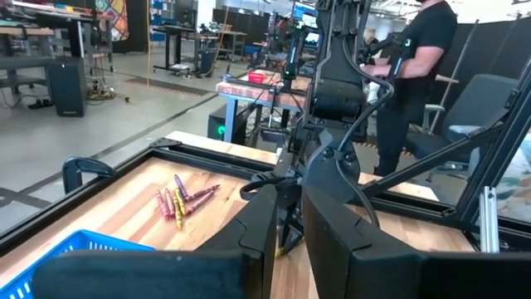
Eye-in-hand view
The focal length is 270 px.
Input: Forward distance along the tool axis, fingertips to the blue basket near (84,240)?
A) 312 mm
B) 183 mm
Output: B
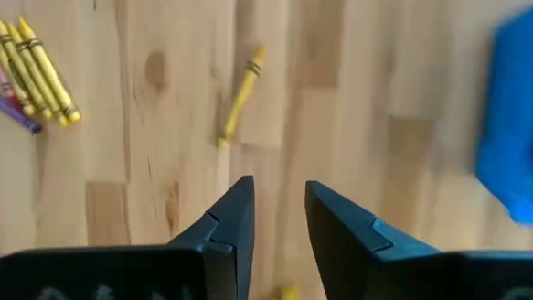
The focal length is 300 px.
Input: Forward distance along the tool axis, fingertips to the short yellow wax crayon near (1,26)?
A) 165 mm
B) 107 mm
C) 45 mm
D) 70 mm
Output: A
